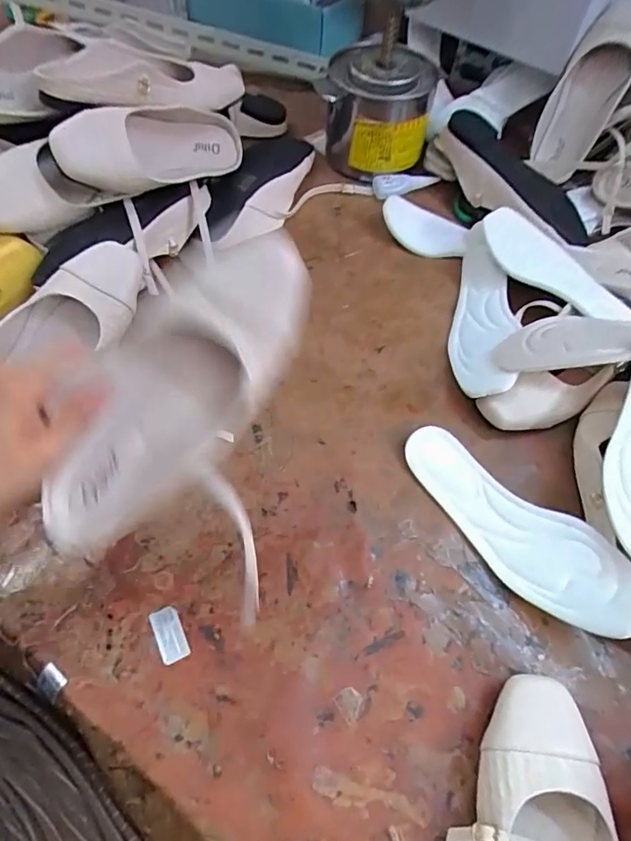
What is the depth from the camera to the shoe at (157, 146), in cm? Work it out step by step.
Opposite edges: (49, 149), (242, 149)
Real size across the line of sight ≈ 21.2 cm
Size in pixels = 242 − 49 = 193 px
Focal length ≈ 500 px
Distance from the camera = focal length × real size / size in pixels = 500 × 21.2 / 193 = 54.9 cm
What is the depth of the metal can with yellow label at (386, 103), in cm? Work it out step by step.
Opposite edges: (368, 40), (368, 182)
Real size across the line of sight ≈ 18.5 cm
Size in pixels = 182 − 40 = 142 px
Distance from the camera = focal length × real size / size in pixels = 500 × 18.5 / 142 = 65.1 cm
